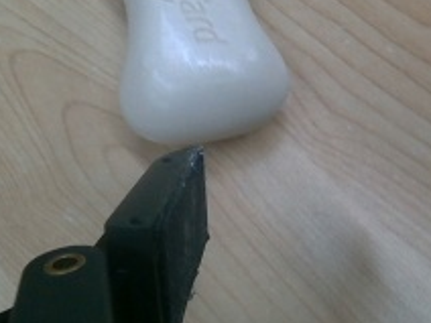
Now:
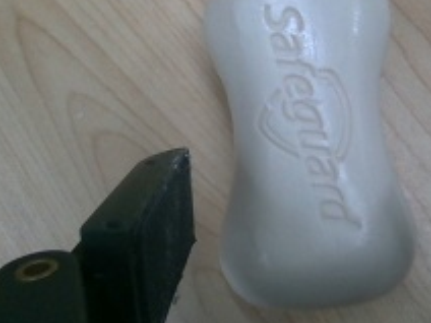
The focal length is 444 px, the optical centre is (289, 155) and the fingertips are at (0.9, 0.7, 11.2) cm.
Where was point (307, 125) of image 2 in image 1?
out of view
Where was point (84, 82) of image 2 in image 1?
[1, 16]
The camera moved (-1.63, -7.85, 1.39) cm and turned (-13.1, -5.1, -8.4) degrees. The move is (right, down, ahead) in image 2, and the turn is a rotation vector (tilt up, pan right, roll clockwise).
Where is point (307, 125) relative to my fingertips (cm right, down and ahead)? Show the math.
In image 1: out of view, so can't triangulate
Depth ≈ 10.6 cm
Right of the camera = (x − centre x) × depth / focal length = (307 − 289) × 10.6 / 444 = 0.4 cm
Down from the camera = (y − centre y) × depth / focal length = (125 − 155) × 10.6 / 444 = -0.7 cm
From the fingertips = (right, down, depth) − fingertips = (0.4, -0.7, 10.6) − (0.9, 0.7, 11.2) = (-0.5, -1.4, -0.6) cm
Between the fingers? maybe
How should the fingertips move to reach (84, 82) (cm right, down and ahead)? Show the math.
In image 1: (1, 16)
Lens distortion: small
Corrected for the turn = (1, 16) rotated by (13.1, 5.1, 8.4) degrees = (57, -137)
Shift in y = -137 − 82 = -219 px
Pixels from centre = -137 − 155 = -292 px
Depth = (focal length × move down − pixels from centre × move ahead) / shift = (444 × (-7.85) − (-292) × 1.39) / (-219) = (-3485.4 − (-405.88)) / (-219) = -3079.52 / (-219) = 14.1 cm
Right of the camera = (x − centre x) × depth / focal length = (84 − 289) × 14.1 / 444 = -6.5 cm
Down from the camera = (y − centre y) × depth / focal length = (82 − 155) × 14.1 / 444 = -2.3 cm
From the fingertips = (right, down, depth) − fingertips = (-6.5, -2.3, 14.1) − (0.9, 0.7, 11.2) = (-7.4, -3.0, 2.9) cm
Between the fingers? no
